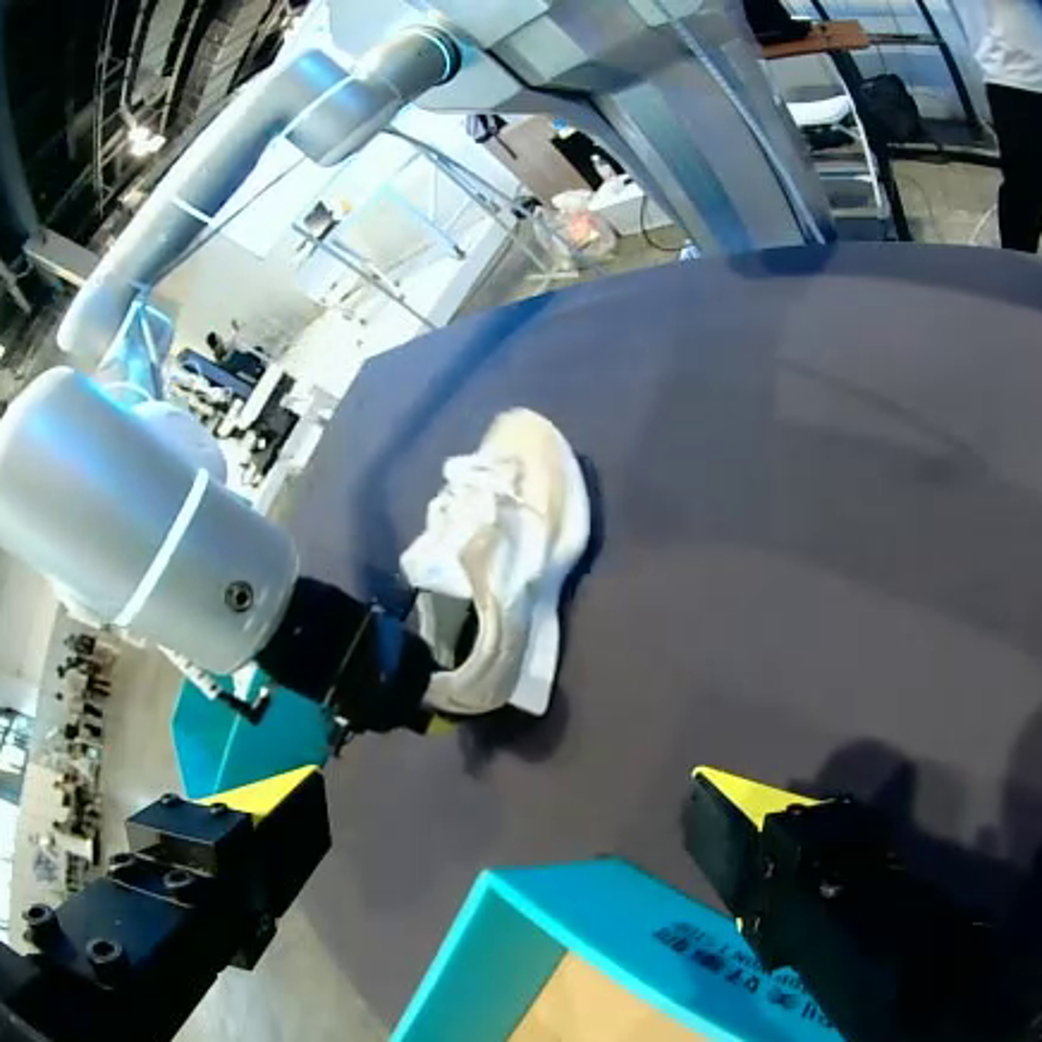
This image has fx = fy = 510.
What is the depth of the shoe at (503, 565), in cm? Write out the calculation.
Real size ≈ 13.2 cm
Opposite edges: (412, 544), (566, 580)
Size in the image = √((566 - 412)² + (580 - 544)²) = 158 px
Distance from the camera = focal length · real size / size in the image = 510 · 13.2 / 158 = 42.6 cm
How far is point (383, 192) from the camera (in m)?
2.536
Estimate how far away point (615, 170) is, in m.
1.802
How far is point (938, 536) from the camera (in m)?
0.253
